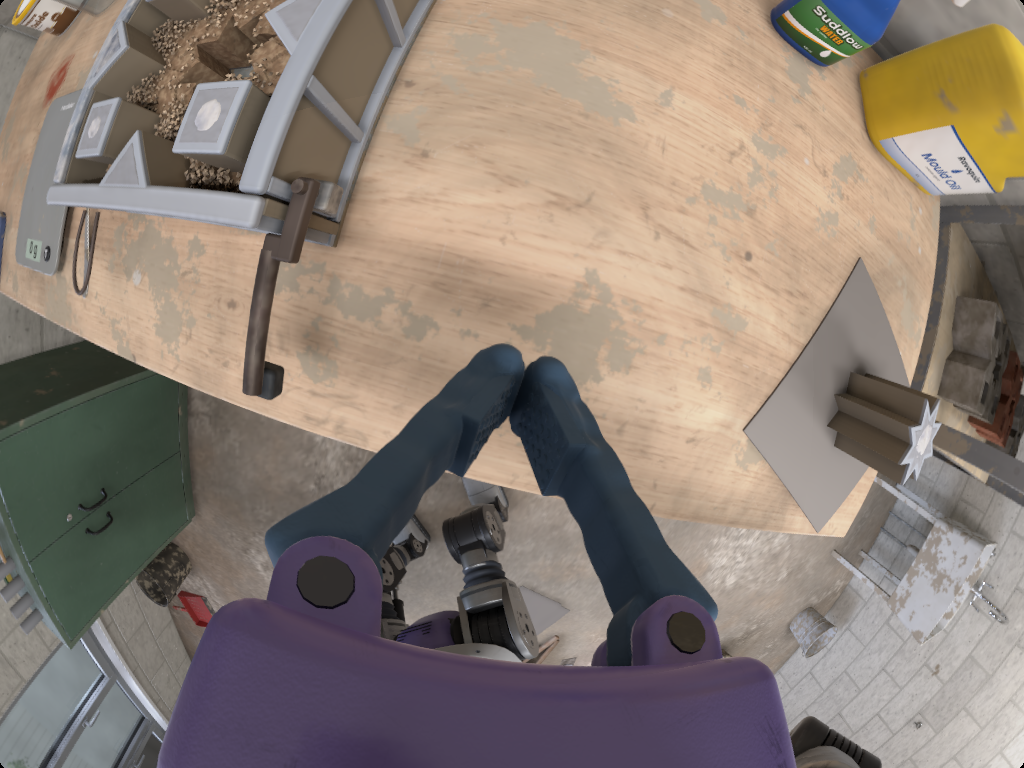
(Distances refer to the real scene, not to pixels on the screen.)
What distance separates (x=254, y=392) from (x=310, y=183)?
110 mm

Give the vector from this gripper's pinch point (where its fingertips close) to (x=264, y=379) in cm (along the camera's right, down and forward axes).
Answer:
(-13.5, -0.2, 4.2)

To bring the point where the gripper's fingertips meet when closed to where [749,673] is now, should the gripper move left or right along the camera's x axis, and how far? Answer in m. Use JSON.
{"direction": "right", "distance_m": 0.035}

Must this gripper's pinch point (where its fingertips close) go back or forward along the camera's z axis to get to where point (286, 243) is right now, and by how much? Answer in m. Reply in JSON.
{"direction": "forward", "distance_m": 0.018}

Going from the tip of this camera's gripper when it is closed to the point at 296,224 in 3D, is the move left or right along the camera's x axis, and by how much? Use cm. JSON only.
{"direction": "left", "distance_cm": 10.4}

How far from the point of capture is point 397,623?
2.667ft

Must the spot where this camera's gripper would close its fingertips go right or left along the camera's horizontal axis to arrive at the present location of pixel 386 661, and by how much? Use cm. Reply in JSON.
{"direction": "left", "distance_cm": 1.6}

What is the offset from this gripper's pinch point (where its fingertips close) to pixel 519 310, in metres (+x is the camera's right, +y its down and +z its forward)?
(0.003, -0.048, 0.114)

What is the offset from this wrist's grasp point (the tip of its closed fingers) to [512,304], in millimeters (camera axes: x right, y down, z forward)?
(-1, -52, 113)

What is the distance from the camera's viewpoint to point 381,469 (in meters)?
0.074

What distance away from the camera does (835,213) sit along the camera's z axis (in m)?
0.240

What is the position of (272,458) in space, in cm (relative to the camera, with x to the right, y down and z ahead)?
(-86.9, 27.0, 118.9)

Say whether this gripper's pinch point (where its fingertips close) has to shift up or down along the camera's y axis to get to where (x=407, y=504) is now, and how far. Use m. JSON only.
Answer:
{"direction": "down", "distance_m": 0.026}

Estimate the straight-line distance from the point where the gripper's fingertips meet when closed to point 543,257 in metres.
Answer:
0.136

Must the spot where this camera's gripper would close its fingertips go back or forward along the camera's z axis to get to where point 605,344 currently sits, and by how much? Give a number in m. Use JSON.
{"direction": "forward", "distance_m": 0.124}

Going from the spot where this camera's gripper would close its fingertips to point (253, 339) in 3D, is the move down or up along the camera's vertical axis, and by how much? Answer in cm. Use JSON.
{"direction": "up", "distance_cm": 2.2}

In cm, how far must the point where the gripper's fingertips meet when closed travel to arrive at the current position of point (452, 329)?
12.7

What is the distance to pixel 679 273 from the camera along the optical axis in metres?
0.249
